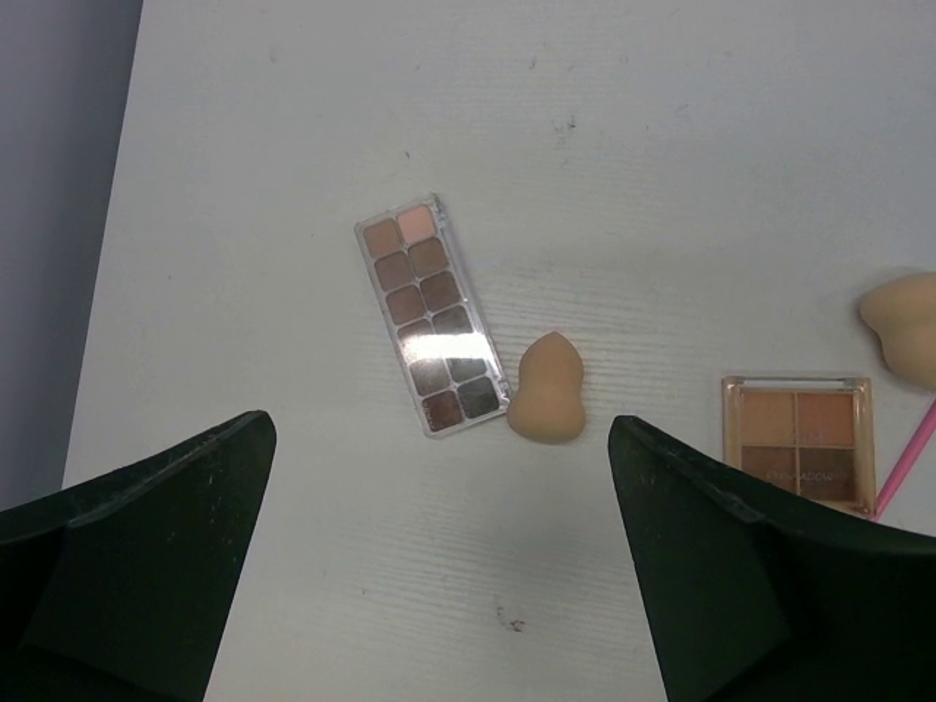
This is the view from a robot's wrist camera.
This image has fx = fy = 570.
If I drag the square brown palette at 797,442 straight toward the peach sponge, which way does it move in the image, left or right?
left
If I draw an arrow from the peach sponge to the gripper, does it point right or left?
left
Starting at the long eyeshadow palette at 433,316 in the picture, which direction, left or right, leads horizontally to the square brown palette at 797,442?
right
